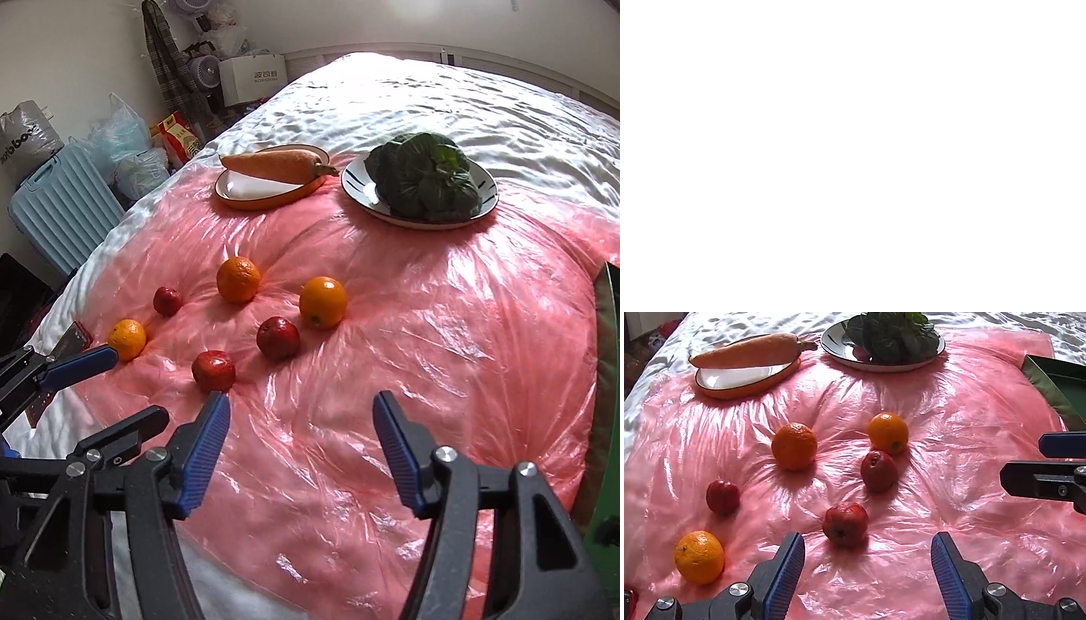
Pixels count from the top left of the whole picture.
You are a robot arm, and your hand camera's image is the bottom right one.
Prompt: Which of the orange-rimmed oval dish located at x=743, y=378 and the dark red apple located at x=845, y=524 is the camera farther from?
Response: The orange-rimmed oval dish.

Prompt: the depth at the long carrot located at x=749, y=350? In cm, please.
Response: Approximately 32.8 cm.

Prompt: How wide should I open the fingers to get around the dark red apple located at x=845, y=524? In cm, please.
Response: Approximately 3.3 cm.

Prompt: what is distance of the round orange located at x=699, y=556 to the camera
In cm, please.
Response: Approximately 16.3 cm.

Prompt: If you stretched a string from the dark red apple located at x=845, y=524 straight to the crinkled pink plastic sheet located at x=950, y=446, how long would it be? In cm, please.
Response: Approximately 13.1 cm.

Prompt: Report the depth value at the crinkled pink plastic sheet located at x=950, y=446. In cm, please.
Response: Approximately 24.8 cm.

